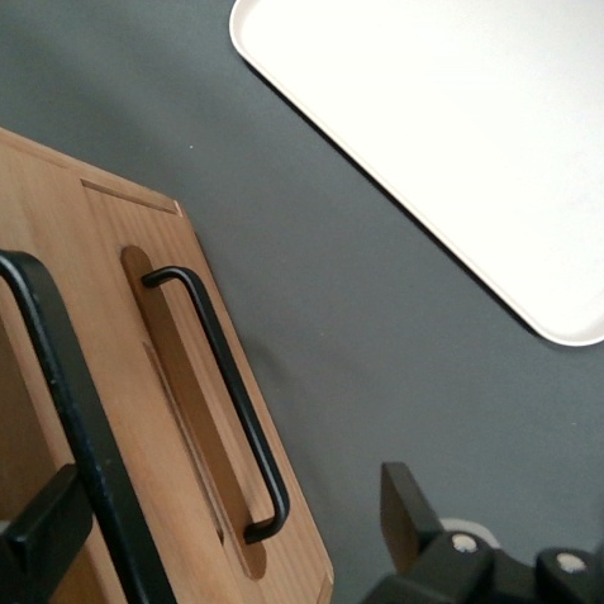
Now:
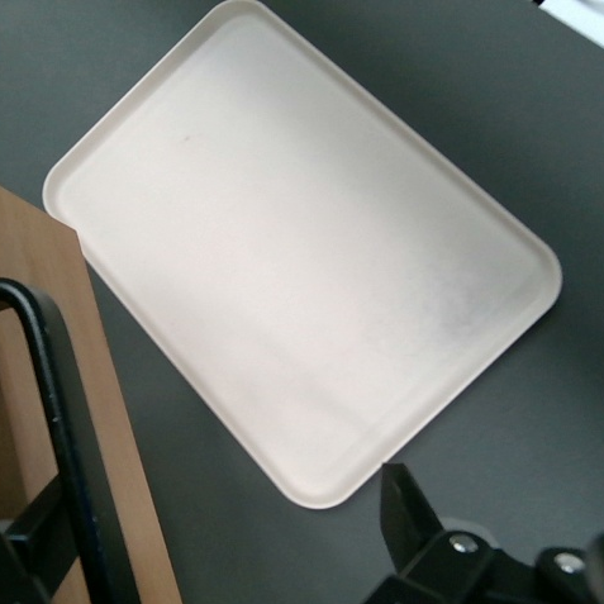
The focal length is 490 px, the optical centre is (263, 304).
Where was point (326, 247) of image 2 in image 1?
[582, 56]
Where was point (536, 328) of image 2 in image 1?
out of view
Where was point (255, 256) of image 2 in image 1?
[491, 75]
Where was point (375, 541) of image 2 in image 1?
out of view
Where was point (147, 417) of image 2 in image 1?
[370, 264]
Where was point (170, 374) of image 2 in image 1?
[393, 216]
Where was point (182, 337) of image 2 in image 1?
[407, 175]
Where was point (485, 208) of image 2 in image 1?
out of view
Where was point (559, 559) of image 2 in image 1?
on the gripper
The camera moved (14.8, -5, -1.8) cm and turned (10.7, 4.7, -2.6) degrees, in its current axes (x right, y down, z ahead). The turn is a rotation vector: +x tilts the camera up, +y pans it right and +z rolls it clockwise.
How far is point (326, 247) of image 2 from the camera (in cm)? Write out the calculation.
Match in image 1: (582, 56)
Lens distortion: small
Corrected for the turn = (582, 56) rotated by (-10.7, -4.7, 2.6) degrees = (516, 182)
Shift in x = 516 − 326 = 190 px
Pixels from centre = 516 − 263 = 253 px
Depth = (focal length × move right − pixels from centre × move ahead) ÷ shift = (490 × 14.8 − 253 × (-1.8)) ÷ 190 = (7252 − (-455.4)) ÷ 190 = 7707.4 ÷ 190 = 40.6 cm
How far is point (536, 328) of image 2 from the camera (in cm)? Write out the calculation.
Match in image 1: out of view, so can't triangulate
Estimated depth ≈ 36.1 cm
